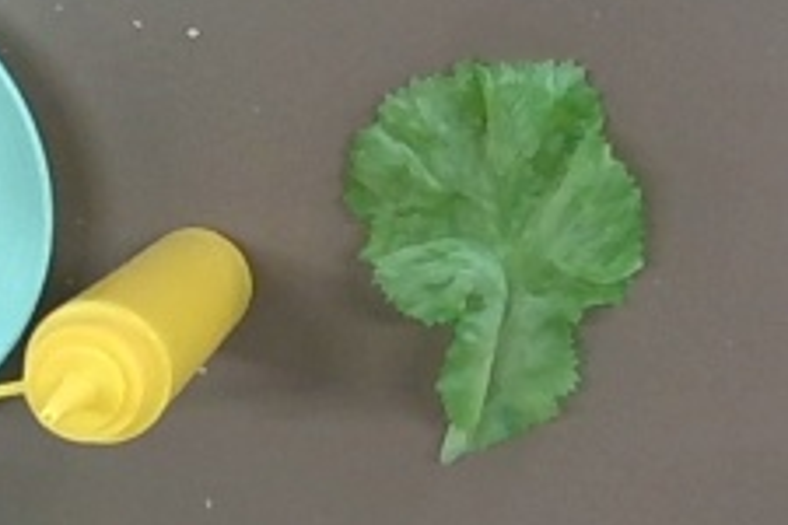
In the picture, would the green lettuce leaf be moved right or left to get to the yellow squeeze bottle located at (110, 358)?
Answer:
left
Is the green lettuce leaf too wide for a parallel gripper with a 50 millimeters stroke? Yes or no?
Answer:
Yes
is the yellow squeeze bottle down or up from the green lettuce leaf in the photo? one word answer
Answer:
down
